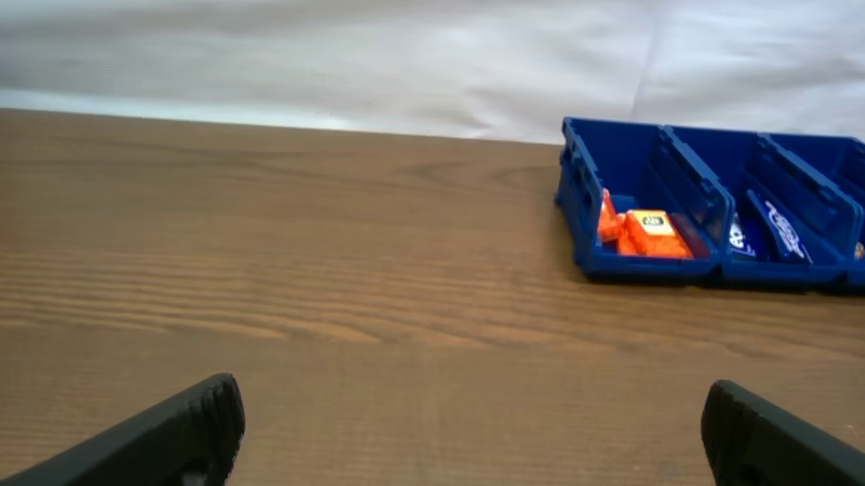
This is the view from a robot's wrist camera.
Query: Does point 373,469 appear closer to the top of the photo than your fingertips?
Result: no
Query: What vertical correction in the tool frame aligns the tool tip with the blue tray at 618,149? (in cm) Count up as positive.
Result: -6
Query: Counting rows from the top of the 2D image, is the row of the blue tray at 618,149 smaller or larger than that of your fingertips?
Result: smaller
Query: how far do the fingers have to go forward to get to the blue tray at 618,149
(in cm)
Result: 39
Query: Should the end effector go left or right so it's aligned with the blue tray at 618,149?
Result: right
